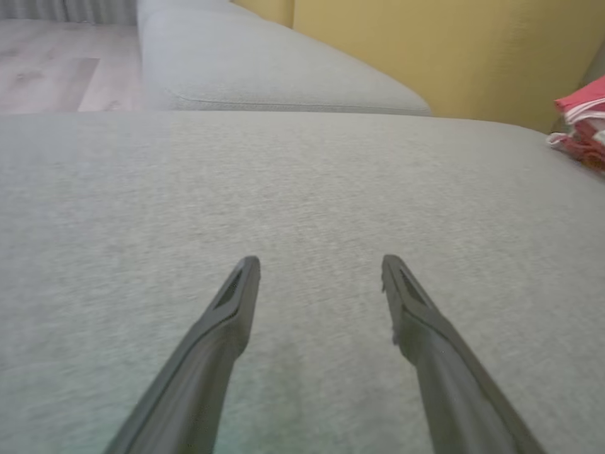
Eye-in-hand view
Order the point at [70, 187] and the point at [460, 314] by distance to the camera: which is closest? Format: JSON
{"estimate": "point at [460, 314]"}
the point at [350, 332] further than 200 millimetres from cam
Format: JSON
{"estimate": false}
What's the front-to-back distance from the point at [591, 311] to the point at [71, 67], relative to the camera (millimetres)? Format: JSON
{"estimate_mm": 1492}
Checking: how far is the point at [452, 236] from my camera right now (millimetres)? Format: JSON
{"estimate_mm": 179}
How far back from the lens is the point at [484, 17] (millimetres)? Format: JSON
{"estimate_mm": 589}
